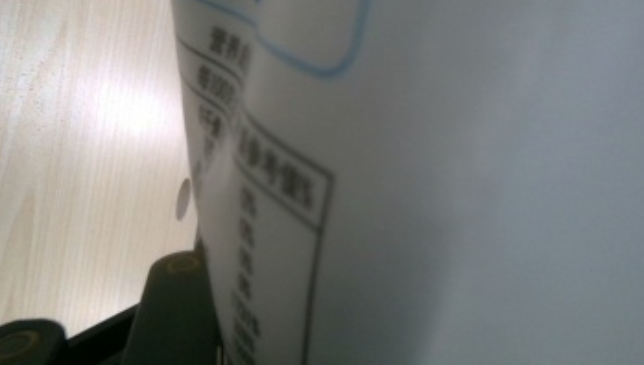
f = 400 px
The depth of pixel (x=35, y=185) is 18.8 cm.
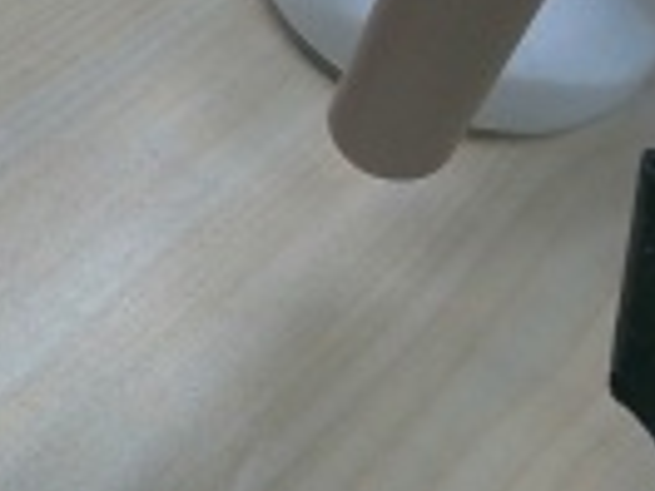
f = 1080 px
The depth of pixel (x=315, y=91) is 19.1 cm.
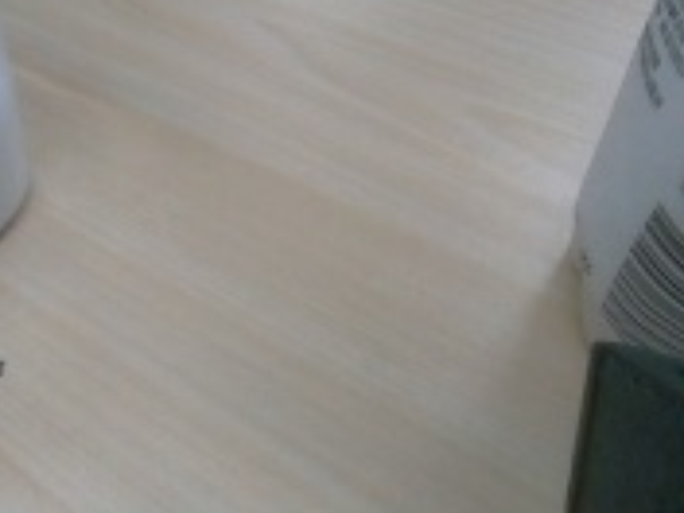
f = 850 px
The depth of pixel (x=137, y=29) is 30.8 cm.
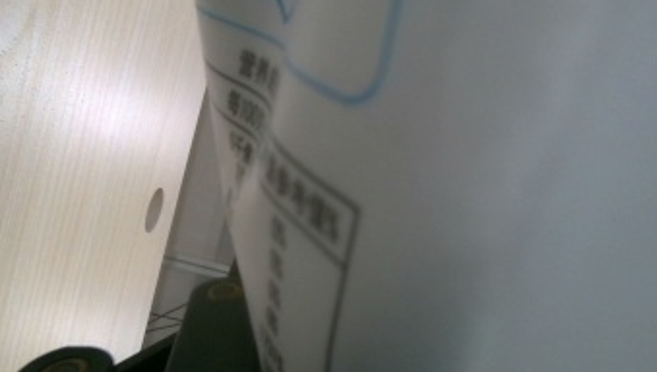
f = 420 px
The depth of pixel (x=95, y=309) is 32.4 cm.
